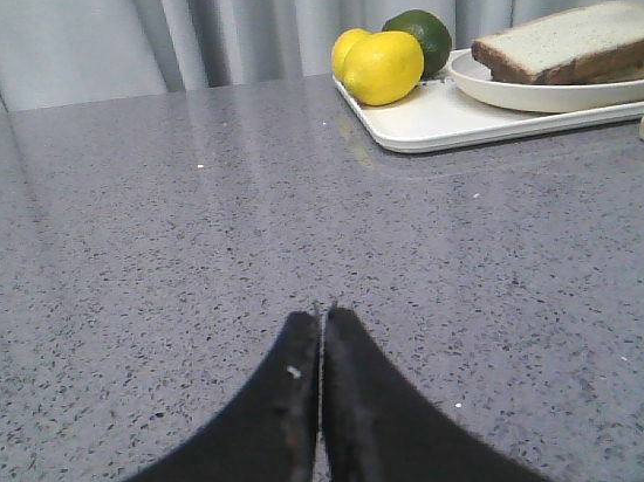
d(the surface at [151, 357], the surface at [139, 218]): 0.146 meters
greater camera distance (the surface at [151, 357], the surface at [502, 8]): the surface at [502, 8]
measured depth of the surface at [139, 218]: 0.363 meters
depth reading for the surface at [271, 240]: 0.315 meters
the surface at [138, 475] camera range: 0.062 meters
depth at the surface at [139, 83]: 0.670 meters
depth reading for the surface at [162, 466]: 0.064 meters
